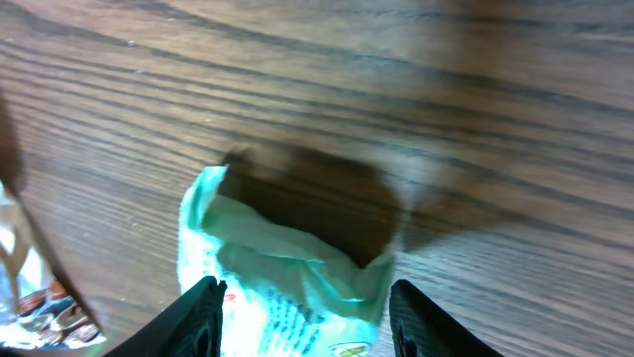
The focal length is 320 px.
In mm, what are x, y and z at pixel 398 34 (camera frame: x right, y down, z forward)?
(20, -33, 75)

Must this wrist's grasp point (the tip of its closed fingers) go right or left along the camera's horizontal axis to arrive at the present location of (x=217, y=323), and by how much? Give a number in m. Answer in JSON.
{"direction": "left", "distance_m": 0.028}

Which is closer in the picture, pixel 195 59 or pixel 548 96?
pixel 548 96

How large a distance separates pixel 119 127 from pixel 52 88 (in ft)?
0.104

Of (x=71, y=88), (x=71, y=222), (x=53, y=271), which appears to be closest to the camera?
(x=71, y=88)

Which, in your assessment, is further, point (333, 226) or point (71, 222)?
point (71, 222)

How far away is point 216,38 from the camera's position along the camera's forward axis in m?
0.090

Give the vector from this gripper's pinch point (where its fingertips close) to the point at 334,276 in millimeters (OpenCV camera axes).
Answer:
(6, -4, 4)

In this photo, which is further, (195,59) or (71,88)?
(71,88)

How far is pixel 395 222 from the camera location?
0.331ft

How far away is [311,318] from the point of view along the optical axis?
0.094 m

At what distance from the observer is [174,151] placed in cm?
11.8

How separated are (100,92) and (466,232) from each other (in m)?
0.133

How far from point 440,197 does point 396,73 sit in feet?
0.122

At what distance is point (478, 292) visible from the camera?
0.103 metres

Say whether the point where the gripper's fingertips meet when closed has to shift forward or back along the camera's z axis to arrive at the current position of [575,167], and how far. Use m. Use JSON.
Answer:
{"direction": "back", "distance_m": 0.018}

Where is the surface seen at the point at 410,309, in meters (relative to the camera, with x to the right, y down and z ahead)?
(0.023, 0.032, 0.078)

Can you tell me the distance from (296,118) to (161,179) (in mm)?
68

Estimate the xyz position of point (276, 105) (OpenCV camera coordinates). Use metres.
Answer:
(-0.011, -0.021, 0.095)

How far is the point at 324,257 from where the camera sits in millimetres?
105

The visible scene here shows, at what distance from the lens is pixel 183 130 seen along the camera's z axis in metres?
0.111

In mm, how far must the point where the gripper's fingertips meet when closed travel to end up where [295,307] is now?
6

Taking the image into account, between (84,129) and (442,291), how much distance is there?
149 mm

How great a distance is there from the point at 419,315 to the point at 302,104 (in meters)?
0.062

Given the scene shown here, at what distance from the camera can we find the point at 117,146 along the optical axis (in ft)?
0.417

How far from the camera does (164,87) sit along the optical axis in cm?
10.5

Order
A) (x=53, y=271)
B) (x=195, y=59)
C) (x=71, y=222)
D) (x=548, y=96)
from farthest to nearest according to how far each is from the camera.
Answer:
(x=53, y=271)
(x=71, y=222)
(x=195, y=59)
(x=548, y=96)
